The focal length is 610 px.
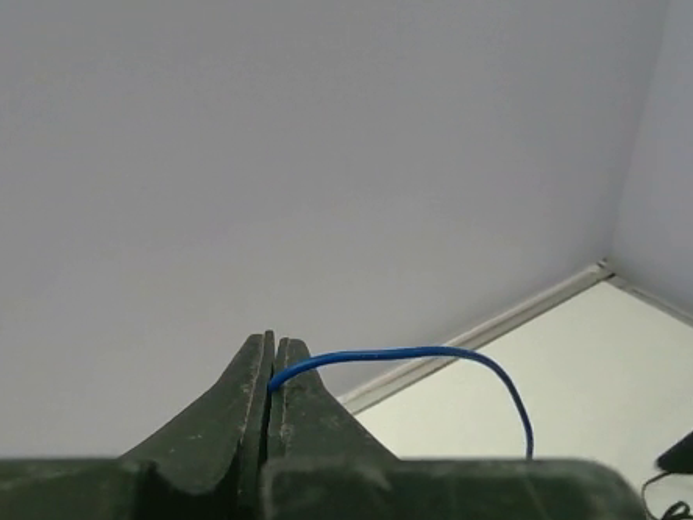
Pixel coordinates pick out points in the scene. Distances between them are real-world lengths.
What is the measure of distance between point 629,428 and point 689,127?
1.455ft

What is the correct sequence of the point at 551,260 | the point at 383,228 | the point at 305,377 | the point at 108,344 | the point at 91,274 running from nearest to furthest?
the point at 305,377, the point at 91,274, the point at 108,344, the point at 383,228, the point at 551,260

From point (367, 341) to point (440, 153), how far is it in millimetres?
262

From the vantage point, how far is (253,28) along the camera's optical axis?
0.535m

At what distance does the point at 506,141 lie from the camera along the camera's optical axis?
2.630ft

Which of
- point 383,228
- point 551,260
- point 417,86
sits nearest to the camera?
point 417,86

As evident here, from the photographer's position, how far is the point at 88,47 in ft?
1.515

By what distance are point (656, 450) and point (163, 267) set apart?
24.06 inches

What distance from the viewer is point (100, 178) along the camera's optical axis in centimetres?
51.2

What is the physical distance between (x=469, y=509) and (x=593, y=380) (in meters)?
0.888

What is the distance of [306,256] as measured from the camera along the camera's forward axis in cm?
69.2

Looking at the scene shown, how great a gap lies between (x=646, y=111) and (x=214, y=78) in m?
0.705

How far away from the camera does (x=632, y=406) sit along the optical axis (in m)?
0.805

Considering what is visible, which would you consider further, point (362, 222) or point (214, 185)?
point (362, 222)

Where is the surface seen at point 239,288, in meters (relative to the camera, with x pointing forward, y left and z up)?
(0.655, 0.116, -0.031)

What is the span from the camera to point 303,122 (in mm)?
610

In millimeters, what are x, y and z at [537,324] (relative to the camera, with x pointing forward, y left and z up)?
(950, -289, -98)

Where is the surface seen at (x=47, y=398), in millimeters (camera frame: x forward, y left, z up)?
(575, 294, -137)

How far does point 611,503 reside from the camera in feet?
0.108

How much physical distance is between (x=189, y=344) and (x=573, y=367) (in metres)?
0.534

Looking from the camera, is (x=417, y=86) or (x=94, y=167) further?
(x=417, y=86)

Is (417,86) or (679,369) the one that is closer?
(417,86)

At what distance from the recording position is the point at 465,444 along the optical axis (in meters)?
0.757
